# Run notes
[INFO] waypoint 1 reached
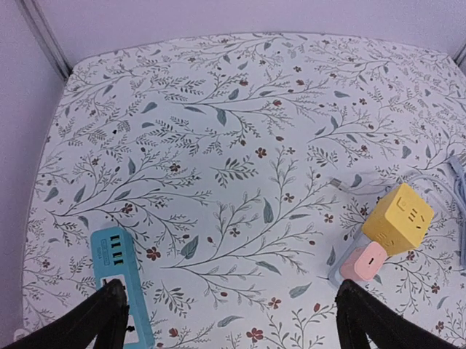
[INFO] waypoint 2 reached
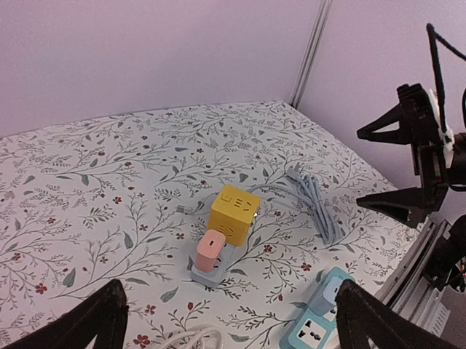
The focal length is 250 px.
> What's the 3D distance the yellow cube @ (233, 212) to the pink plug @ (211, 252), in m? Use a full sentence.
The vector from the yellow cube @ (233, 212) to the pink plug @ (211, 252) has a length of 0.065 m.
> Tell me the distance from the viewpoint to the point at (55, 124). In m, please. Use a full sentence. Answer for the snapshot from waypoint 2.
The distance from the camera to the point at (55, 124) is 0.544 m.
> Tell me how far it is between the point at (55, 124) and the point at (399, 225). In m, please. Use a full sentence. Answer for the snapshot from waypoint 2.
Measured point to point, the point at (55, 124) and the point at (399, 225) are 0.925 m apart.
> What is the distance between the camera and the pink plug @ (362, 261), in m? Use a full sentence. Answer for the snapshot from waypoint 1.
The depth of the pink plug @ (362, 261) is 0.222 m.
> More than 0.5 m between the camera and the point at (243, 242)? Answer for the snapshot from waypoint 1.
nope
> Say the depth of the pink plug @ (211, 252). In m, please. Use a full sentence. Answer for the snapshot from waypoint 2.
The pink plug @ (211, 252) sits 0.297 m from the camera.
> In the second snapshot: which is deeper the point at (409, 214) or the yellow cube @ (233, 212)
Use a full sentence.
Ranking the point at (409, 214) and the yellow cube @ (233, 212) by depth, the farther comes out as the yellow cube @ (233, 212).
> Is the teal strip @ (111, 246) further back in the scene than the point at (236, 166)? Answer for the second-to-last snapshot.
nope
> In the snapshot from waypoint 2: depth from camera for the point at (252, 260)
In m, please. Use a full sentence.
The point at (252, 260) is at a depth of 0.377 m.
